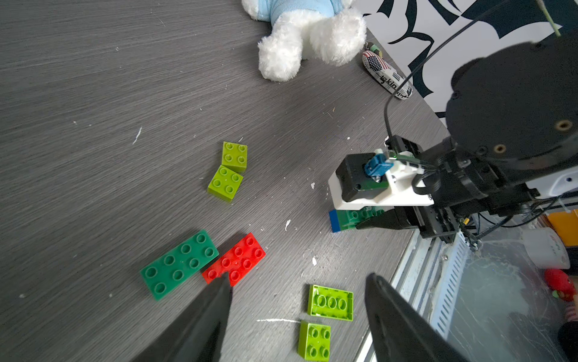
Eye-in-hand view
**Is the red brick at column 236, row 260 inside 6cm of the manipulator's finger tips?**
no

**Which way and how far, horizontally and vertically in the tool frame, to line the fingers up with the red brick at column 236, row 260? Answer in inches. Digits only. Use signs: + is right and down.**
(-2.5, 3.6)

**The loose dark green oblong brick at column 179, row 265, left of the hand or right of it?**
left

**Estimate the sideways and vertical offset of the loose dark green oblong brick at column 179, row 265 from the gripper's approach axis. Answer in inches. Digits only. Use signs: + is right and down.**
(-4.5, 3.1)

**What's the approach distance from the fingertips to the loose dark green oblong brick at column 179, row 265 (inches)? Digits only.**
3.1

